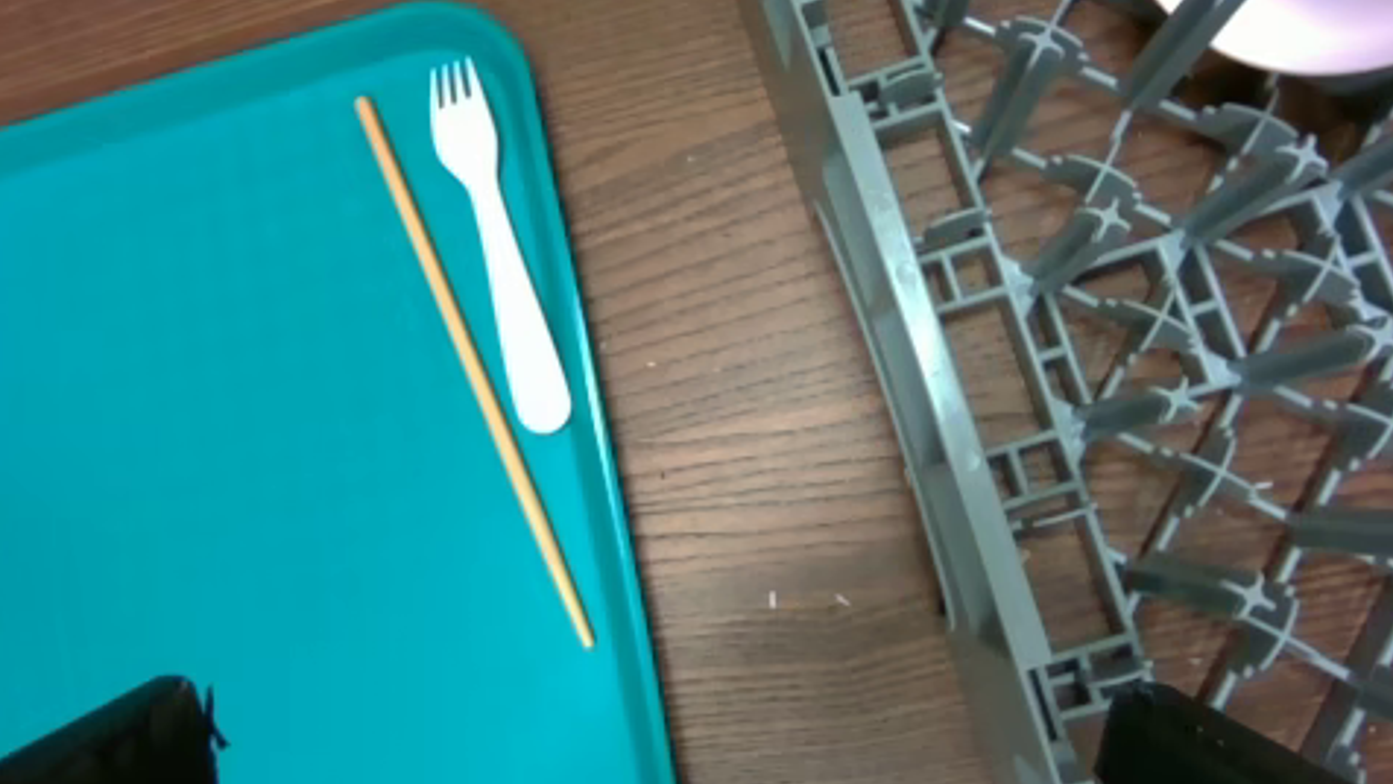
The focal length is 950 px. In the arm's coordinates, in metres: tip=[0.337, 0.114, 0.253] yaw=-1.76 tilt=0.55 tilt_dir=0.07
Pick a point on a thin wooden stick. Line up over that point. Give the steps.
Thin wooden stick: pixel (367, 112)
Where the gripper would land: (766, 554)
Error right in the picture: about -0.164 m
Error up in the picture: about 0.178 m
Picture right, in the arm's axes = (cos(yaw), sin(yaw)) = (cos(-1.76), sin(-1.76)) = (-0.188, -0.982)
Picture up, in the arm's axes = (-sin(yaw), cos(yaw)) = (0.982, -0.188)
Move = error right * picture right + error up * picture up = -0.164 * (-0.188, -0.982) + 0.178 * (0.982, -0.188) = (0.206, 0.128) m
Goal = tip + move = (0.337, 0.114) + (0.206, 0.128) = (0.543, 0.242) m
Distance to move = sqrt(0.206^2 + 0.128^2) = 0.243 m
Already lined up (within 0.02 m)? 0.243 >= 0.02, so no
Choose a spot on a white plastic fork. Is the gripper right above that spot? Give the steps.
White plastic fork: pixel (460, 100)
Where the gripper would land: (766, 554)
Error right in the picture: about -0.122 m
Error up in the picture: about 0.178 m
Picture right, in the arm's axes = (cos(yaw), sin(yaw)) = (cos(-1.76), sin(-1.76)) = (-0.188, -0.982)
Picture up, in the arm's axes = (-sin(yaw), cos(yaw)) = (0.982, -0.188)
Move = error right * picture right + error up * picture up = -0.122 * (-0.188, -0.982) + 0.178 * (0.982, -0.188) = (0.198, 0.086) m
Goal = tip + move = (0.337, 0.114) + (0.198, 0.086) = (0.535, 0.200) m
Distance to move = sqrt(0.198^2 + 0.086^2) = 0.216 m
Lined up (within 0.02 m)? 0.216 >= 0.02, so no
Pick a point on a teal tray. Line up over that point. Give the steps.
Teal tray: pixel (206, 487)
Where the gripper would land: (766, 554)
Error right in the picture: about -0.230 m
Error up in the picture: about 0.022 m
Picture right, in the arm's axes = (cos(yaw), sin(yaw)) = (cos(-1.76), sin(-1.76)) = (-0.188, -0.982)
Picture up, in the arm's axes = (-sin(yaw), cos(yaw)) = (0.982, -0.188)
Move = error right * picture right + error up * picture up = -0.230 * (-0.188, -0.982) + 0.022 * (0.982, -0.188) = (0.065, 0.222) m
Goal = tip + move = (0.337, 0.114) + (0.065, 0.222) = (0.402, 0.336) m
Distance to move = sqrt(0.065^2 + 0.222^2) = 0.231 m
Already lined up (within 0.02 m)? 0.231 >= 0.02, so no
